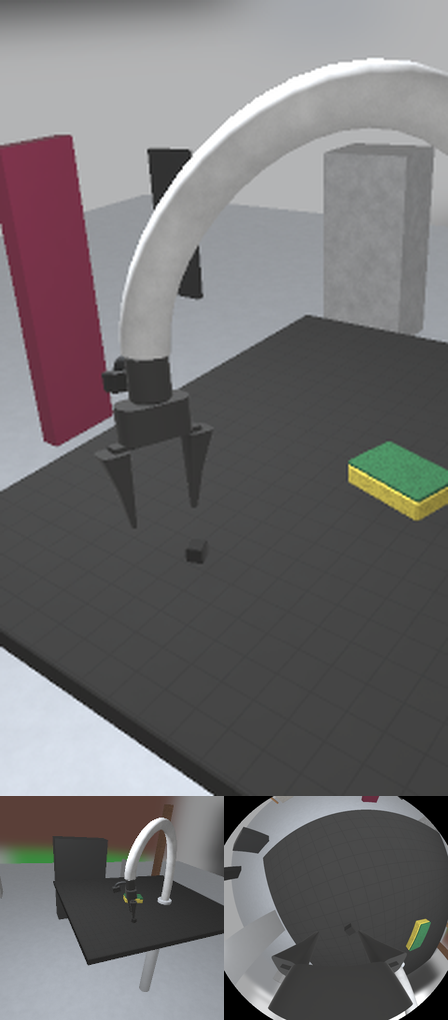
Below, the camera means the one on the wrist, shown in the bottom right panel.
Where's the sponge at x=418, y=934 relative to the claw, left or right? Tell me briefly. I'd say right.
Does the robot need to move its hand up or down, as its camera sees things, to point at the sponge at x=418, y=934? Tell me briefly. Down, as the camera sees it.
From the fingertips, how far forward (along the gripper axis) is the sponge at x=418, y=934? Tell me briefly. 0.009 meters more.
